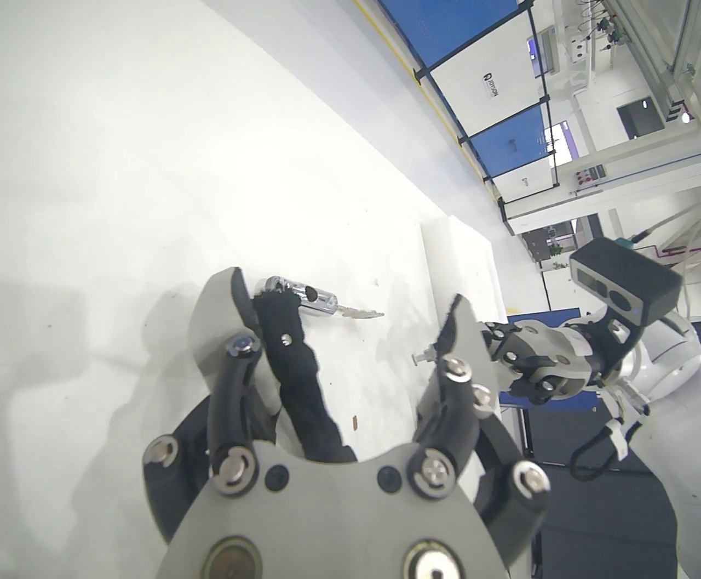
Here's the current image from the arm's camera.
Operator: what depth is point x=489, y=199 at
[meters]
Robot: 4.411 m
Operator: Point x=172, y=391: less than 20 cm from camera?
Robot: Yes
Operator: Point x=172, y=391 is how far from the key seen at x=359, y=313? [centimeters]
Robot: 14.5 cm
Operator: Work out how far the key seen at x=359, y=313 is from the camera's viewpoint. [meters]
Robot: 0.223 m
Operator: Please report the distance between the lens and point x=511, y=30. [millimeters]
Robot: 2340 mm
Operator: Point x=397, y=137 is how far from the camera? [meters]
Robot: 2.044 m
